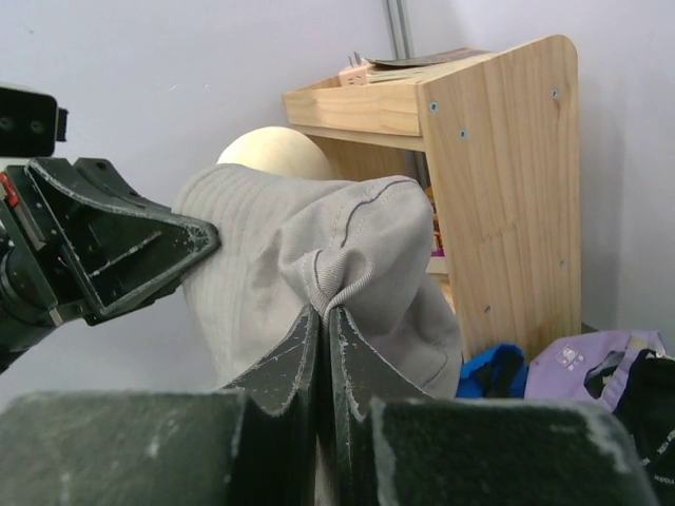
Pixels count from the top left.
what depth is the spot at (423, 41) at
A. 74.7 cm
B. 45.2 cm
A. 74.7 cm
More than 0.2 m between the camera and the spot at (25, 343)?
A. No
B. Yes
B. Yes
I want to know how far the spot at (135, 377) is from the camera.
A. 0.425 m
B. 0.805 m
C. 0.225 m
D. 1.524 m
B. 0.805 m
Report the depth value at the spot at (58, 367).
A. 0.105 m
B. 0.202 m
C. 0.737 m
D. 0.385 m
C. 0.737 m
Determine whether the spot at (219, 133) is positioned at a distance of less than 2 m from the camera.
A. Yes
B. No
A. Yes
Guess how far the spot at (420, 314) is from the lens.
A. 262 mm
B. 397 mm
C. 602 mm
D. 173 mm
D. 173 mm
